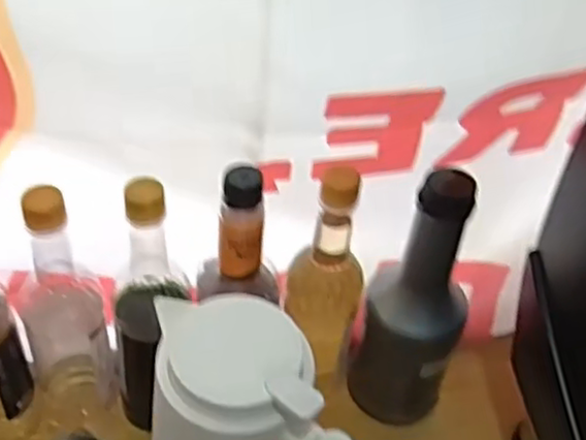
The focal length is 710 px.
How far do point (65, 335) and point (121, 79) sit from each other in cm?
29.7

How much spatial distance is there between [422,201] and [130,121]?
22.9 centimetres

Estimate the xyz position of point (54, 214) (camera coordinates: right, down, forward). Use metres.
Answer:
(-0.167, -0.004, 0.488)

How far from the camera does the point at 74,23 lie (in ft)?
1.343

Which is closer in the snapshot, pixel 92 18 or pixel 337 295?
pixel 92 18

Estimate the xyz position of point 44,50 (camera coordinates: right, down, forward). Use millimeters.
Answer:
(-150, -103, 420)

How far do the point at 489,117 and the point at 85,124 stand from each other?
30.0cm

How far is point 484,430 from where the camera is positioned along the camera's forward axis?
70.1 cm

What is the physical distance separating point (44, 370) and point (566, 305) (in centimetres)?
45.9

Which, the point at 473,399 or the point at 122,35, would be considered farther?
the point at 473,399

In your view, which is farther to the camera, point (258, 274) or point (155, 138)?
point (258, 274)

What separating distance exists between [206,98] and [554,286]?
308 millimetres

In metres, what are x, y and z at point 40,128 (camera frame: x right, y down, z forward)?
(-0.180, -0.065, 0.496)

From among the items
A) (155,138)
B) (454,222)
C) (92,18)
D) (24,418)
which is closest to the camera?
(92,18)

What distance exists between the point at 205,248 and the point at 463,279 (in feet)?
0.942

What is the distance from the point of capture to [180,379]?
1.418ft

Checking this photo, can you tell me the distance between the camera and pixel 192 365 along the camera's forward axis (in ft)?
1.436

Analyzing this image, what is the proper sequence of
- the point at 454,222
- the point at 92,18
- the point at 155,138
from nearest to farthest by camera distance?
the point at 92,18 → the point at 155,138 → the point at 454,222

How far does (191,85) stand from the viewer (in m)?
0.460

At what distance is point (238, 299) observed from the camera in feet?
1.551

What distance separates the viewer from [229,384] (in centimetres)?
42.8

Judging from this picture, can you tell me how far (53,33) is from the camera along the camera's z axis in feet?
1.349

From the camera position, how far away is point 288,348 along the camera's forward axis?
1.461ft
